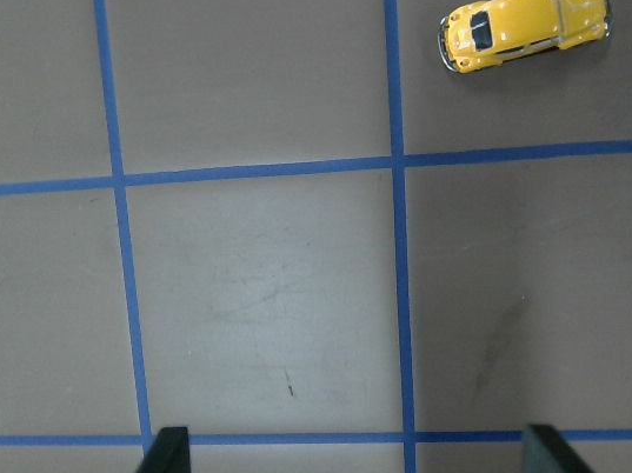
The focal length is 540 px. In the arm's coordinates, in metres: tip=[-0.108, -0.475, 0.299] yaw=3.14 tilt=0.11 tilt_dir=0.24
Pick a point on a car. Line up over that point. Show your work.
Car: pixel (564, 14)
Where the gripper would land: (370, 259)
Error right in the picture ≈ 0.140 m
Error up in the picture ≈ 0.185 m
Picture right, in the arm's axes = (cos(yaw), sin(yaw)) = (cos(3.14), sin(3.14)) = (-1.000, 0.002)
Picture up, in the arm's axes = (-sin(yaw), cos(yaw)) = (-0.002, -1.000)
Move = error right × picture right + error up × picture up = 0.140 × (-1.000, 0.002) + 0.185 × (-0.002, -1.000) = (-0.140, -0.185) m
Goal = tip + move = (-0.108, -0.475) + (-0.140, -0.185) = (-0.248, -0.660) m
Length of the move = √((-0.140)² + (-0.185)²) = 0.232 m
Already lined up (within 0.02 m)? 0.232 ≥ 0.02, so no
